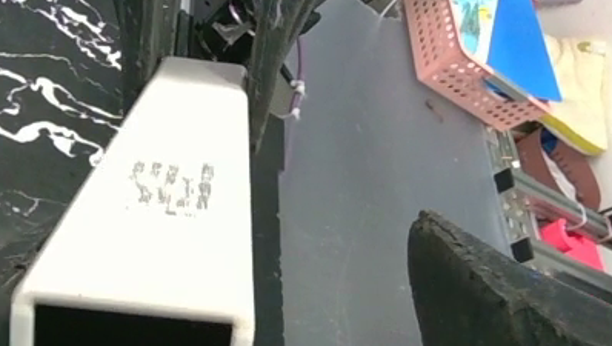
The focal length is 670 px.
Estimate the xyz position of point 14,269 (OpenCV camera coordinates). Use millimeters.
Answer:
(-45, 15, 99)

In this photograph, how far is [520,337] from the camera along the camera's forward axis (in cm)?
9.0

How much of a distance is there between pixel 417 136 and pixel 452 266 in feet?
2.432

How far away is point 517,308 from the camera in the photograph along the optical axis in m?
0.091

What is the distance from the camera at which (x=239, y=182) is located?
0.390 feet

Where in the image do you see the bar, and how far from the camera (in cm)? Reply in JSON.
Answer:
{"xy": [162, 226], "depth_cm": 9.7}

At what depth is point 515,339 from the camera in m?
0.091

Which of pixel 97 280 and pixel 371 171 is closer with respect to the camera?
pixel 97 280

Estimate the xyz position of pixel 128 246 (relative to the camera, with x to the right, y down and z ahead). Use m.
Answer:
(-0.024, 0.010, 0.090)

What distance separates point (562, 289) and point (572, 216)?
97.0 centimetres

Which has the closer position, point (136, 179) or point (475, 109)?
point (136, 179)

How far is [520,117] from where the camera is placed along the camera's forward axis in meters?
0.978

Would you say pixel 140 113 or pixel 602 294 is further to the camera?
pixel 602 294

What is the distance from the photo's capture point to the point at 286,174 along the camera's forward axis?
2.133 feet

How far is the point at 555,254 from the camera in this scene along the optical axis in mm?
905

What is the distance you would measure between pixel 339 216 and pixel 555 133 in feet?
6.640

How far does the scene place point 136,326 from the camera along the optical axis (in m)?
0.078

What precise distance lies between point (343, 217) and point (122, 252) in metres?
0.595
